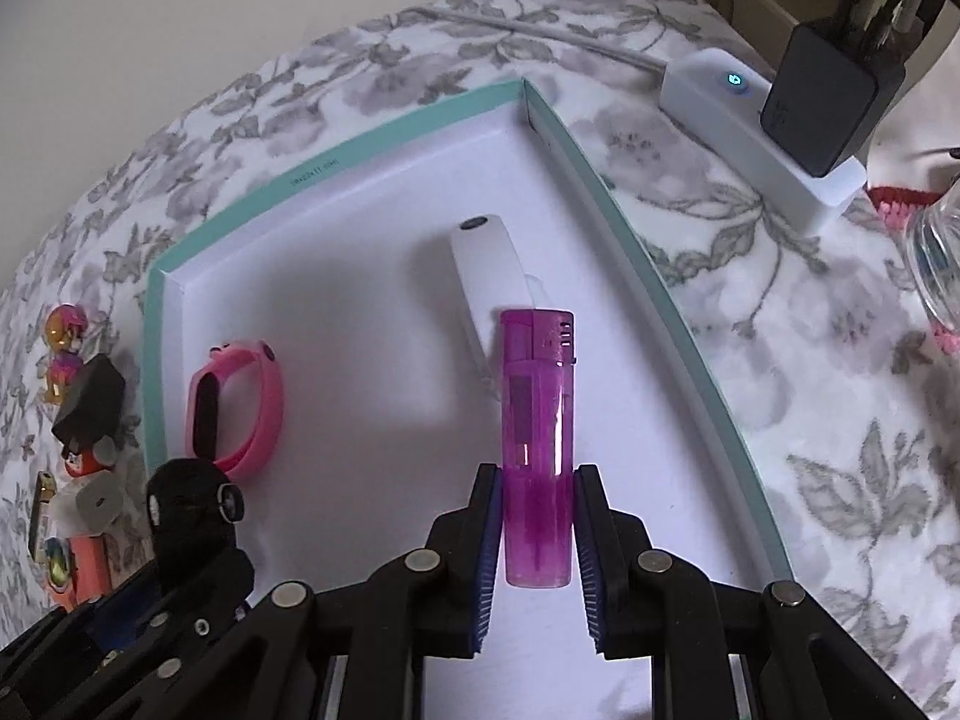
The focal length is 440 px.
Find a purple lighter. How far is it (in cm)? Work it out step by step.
Pixel: (538, 337)
Edge pixels: (502, 449), (571, 448)
Span in the image = sqrt((571 - 502)^2 + (449 - 448)^2) = 69 px
Real span: about 1.9 cm
Depth = focal length * real span / span in the image = 440 * 1.9 / 69 = 12.1 cm
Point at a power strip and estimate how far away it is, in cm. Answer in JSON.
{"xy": [713, 94], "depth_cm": 17.5}
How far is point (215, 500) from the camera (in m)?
0.119
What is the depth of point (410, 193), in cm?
19.8
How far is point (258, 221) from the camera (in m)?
0.191
